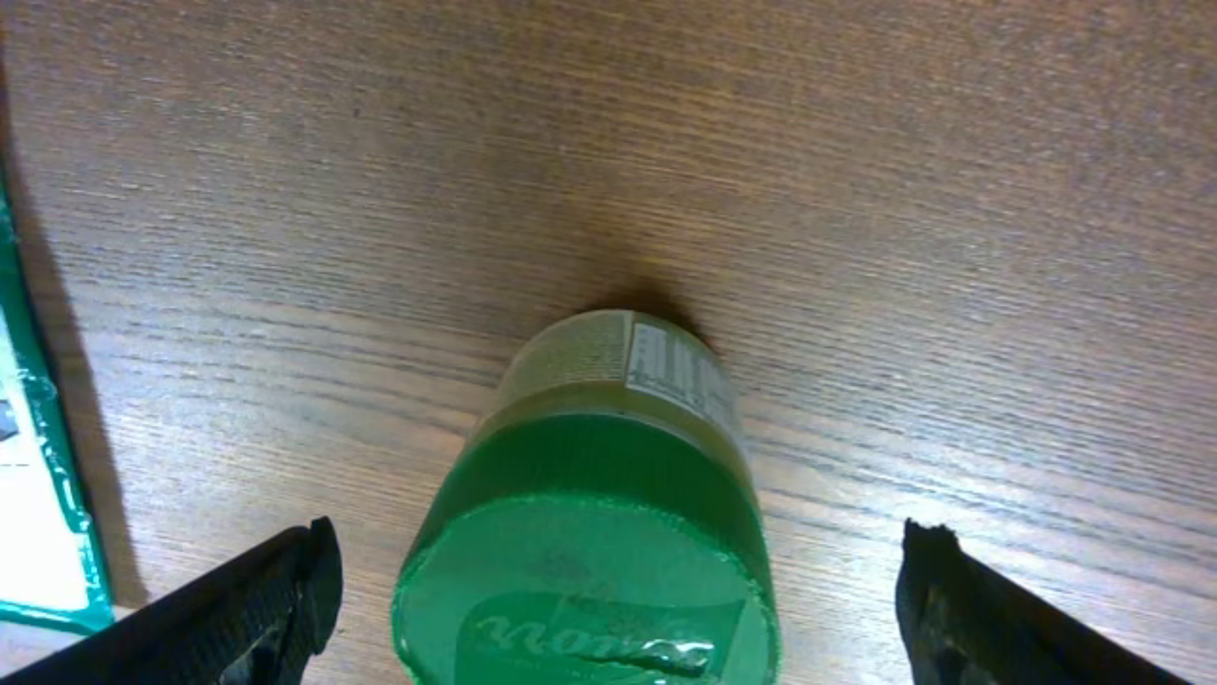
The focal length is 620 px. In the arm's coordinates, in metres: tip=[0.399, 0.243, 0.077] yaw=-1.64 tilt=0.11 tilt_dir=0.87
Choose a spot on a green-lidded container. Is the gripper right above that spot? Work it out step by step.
Green-lidded container: pixel (584, 579)
Where the gripper would land: (601, 567)
Error right in the image ≈ -0.002 m
Error up in the image ≈ -0.003 m
Image right, in the arm's axes = (cos(yaw), sin(yaw)) = (cos(-1.64), sin(-1.64)) = (-0.069, -0.998)
Image up, in the arm's axes = (-sin(yaw), cos(yaw)) = (0.998, -0.069)
Move = error right · image right + error up · image up = -0.002 · (-0.069, -0.998) + (-0.003) · (0.998, -0.069) = (-0.003, 0.002) m
Target = tip + move = (0.399, 0.243) + (-0.003, 0.002) = (0.396, 0.245) m
Length of the move = √((-0.003)² + 0.002²) = 0.004 m
Lined up (within 0.02 m)? 0.004 < 0.02, so yes
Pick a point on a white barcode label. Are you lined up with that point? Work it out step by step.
White barcode label: pixel (674, 371)
Where the gripper would land: (601, 567)
Error right in the image ≈ 0.011 m
Error up in the image ≈ 0.013 m
Image right, in the arm's axes = (cos(yaw), sin(yaw)) = (cos(-1.64), sin(-1.64)) = (-0.069, -0.998)
Image up, in the arm's axes = (-sin(yaw), cos(yaw)) = (0.998, -0.069)
Move = error right · image right + error up · image up = 0.011 · (-0.069, -0.998) + 0.013 · (0.998, -0.069) = (0.012, -0.012) m
Target = tip + move = (0.399, 0.243) + (0.012, -0.012) = (0.411, 0.231) m
Length of the move = √(0.012² + (-0.012)²) = 0.017 m
Lined up (within 0.02 m)? 0.017 < 0.02, so yes
